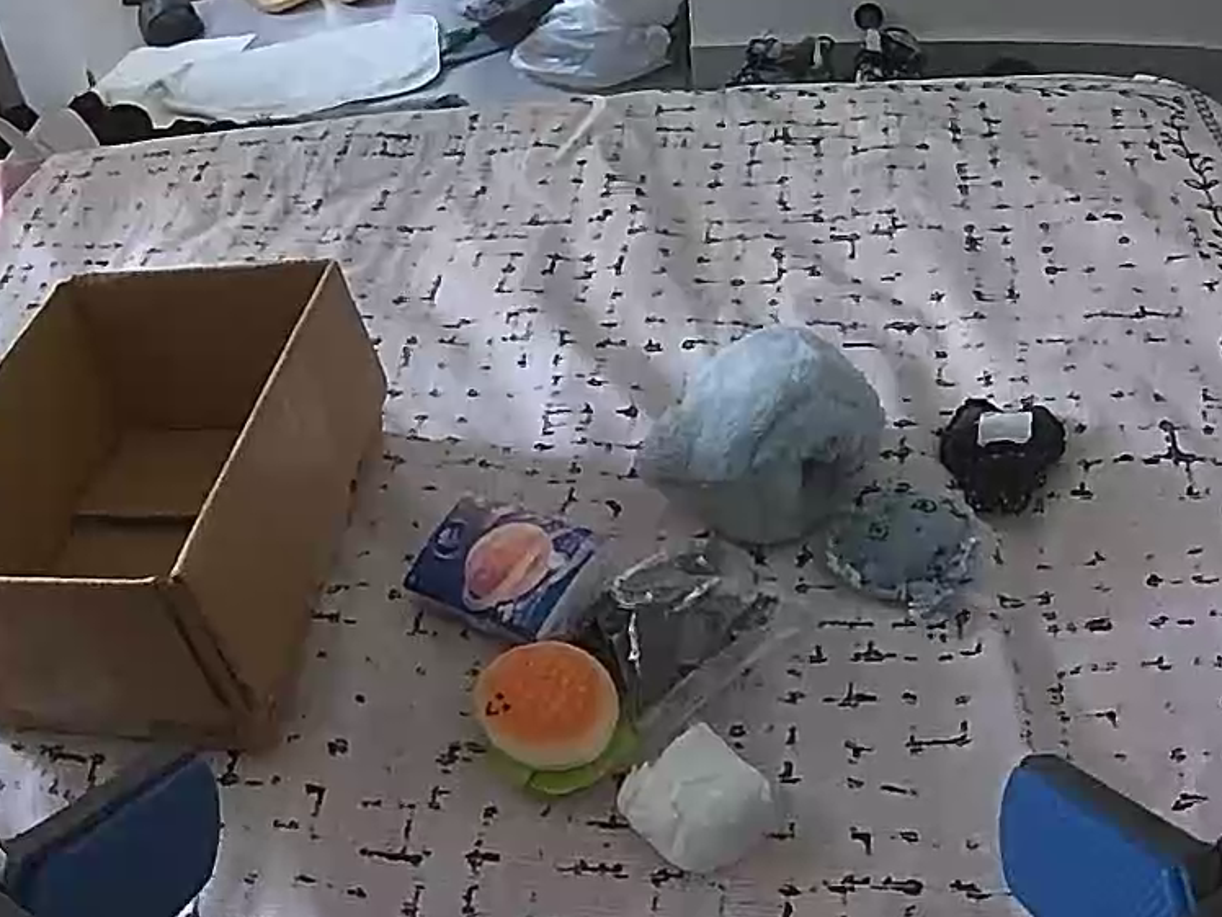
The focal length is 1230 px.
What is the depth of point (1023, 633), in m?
0.442
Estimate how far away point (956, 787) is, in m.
0.393
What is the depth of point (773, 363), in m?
0.469
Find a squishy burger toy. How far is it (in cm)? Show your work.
Position in the image: (551, 706)
Endpoints: (471, 709), (621, 709)
Size in pixels = 621 − 471 = 150 px
True size ≈ 5.1 cm
Distance from the camera = focal length × true size ÷ size in pixels = 1230 × 5.1 ÷ 150 = 41.8 cm
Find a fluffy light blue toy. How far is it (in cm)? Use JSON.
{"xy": [776, 420], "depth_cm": 45.6}
